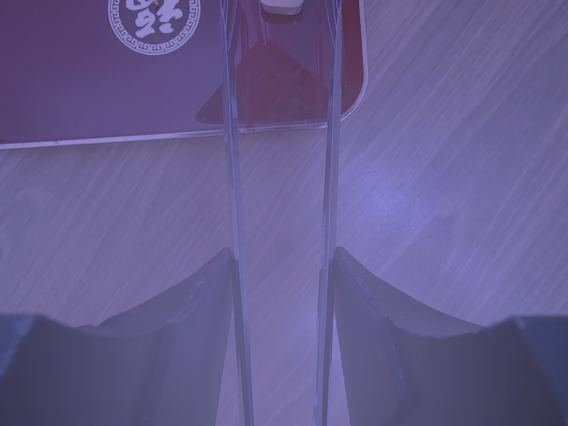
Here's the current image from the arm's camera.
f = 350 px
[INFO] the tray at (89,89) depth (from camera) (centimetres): 20.5
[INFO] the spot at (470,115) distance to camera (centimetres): 20.8
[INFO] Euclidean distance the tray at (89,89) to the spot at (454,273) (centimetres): 24.6
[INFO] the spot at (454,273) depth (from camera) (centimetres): 20.9
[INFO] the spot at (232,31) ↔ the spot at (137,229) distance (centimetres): 13.1
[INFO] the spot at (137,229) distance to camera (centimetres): 20.8
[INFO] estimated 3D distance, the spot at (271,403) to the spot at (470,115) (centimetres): 21.1
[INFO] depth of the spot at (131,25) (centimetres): 20.5
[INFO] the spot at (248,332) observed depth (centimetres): 20.4
